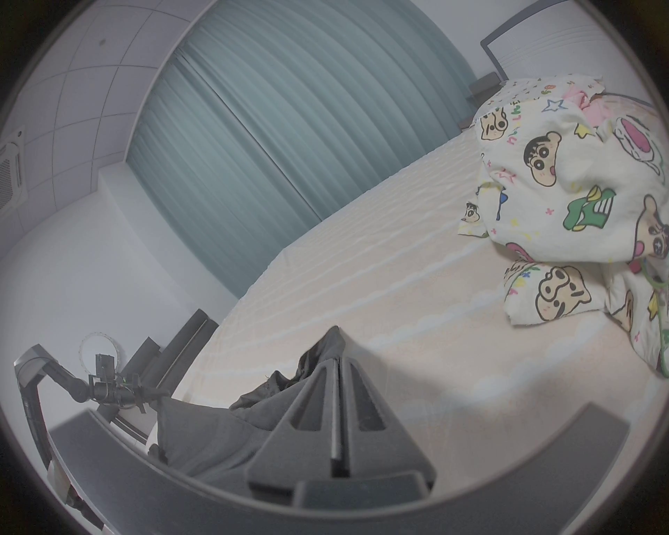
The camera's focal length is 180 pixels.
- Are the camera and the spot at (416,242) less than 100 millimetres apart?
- No
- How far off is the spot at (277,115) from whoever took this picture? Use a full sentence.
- In camera coordinates, the spot at (277,115) has a depth of 1081 millimetres.
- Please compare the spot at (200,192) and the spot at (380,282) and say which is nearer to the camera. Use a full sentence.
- The spot at (200,192) and the spot at (380,282) differ in depth, and the closer of them is the spot at (380,282).
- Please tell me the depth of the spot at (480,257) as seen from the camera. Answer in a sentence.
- The distance from the camera to the spot at (480,257) comes out to 170 millimetres.
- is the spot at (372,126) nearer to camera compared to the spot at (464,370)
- No
